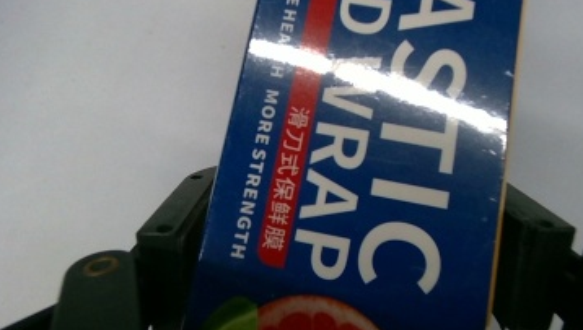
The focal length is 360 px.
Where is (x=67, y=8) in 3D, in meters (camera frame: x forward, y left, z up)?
(0.133, 0.082, 0.058)

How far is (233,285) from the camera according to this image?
55 millimetres

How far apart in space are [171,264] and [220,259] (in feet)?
0.045

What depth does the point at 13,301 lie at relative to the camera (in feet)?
0.387

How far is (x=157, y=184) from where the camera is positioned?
4.76 inches

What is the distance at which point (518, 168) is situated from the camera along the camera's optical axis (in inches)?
4.51

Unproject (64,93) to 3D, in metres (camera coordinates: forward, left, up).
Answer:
(0.128, 0.080, 0.025)

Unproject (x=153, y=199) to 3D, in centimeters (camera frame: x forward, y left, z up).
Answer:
(12.0, 4.6, -1.1)

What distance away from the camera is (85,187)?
4.81 inches

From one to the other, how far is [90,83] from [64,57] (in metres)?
0.015

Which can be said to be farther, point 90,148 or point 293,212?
point 90,148

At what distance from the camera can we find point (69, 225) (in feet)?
0.396

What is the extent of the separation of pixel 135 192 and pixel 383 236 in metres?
0.090

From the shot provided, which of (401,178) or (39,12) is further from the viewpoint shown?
(39,12)

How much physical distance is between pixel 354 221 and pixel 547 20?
0.383 ft

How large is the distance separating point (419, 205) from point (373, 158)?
0.038 ft

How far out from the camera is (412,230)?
0.201 ft

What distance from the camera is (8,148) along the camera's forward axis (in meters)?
0.127

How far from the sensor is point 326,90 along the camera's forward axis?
2.25 inches

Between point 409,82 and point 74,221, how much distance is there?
115 mm
